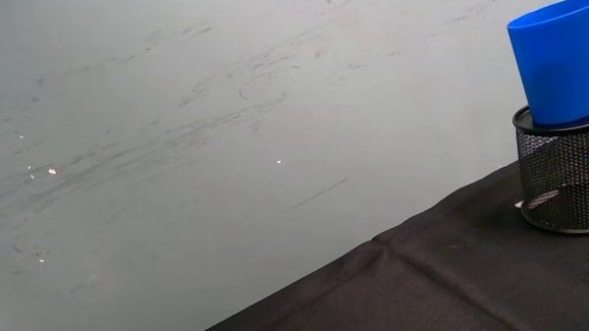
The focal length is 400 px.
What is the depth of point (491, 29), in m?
0.765
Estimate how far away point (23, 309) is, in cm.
62.1
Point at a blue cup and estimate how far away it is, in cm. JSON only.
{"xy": [556, 37], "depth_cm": 28.1}
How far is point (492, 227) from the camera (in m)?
0.387
